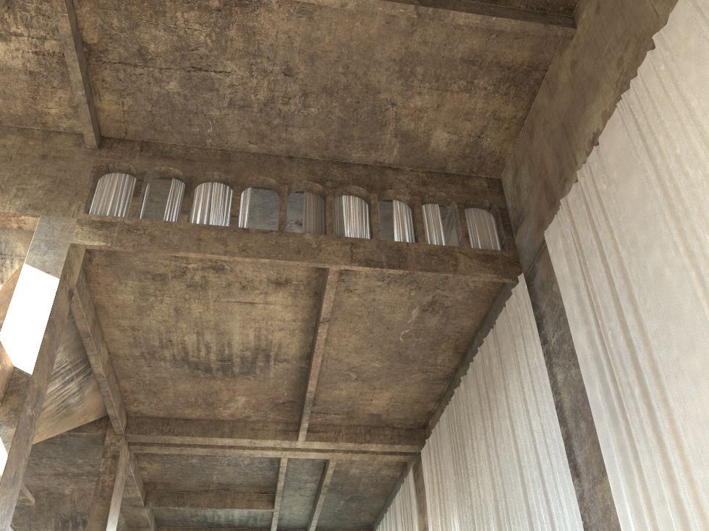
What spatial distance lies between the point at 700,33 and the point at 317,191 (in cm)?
717

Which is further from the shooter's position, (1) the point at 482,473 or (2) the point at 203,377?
(2) the point at 203,377

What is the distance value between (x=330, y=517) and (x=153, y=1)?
18.5 metres

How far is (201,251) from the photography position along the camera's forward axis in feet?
36.5

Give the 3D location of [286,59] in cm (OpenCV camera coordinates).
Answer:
(-116, -351, 1157)

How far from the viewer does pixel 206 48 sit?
11.4m

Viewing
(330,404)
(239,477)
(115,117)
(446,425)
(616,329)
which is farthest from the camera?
(239,477)

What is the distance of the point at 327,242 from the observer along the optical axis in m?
11.7

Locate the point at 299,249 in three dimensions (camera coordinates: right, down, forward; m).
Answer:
(-0.97, -0.27, 11.49)

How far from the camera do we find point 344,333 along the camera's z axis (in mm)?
13973

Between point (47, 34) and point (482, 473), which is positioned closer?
point (47, 34)

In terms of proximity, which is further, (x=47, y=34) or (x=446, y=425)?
(x=446, y=425)

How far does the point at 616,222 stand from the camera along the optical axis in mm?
8623

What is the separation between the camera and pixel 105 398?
14760 millimetres

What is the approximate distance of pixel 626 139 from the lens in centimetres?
863

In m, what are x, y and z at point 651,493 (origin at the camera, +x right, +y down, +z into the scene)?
(3.41, 2.61, 6.99)

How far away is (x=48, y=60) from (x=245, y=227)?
425cm

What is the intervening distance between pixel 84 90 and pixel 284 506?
15.9 m

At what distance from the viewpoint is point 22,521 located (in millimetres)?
18992

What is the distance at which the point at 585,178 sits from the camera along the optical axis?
957 cm

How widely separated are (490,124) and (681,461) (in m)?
7.81

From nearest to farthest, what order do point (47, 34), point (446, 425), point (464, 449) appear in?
point (47, 34) → point (464, 449) → point (446, 425)

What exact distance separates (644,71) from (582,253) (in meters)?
2.49
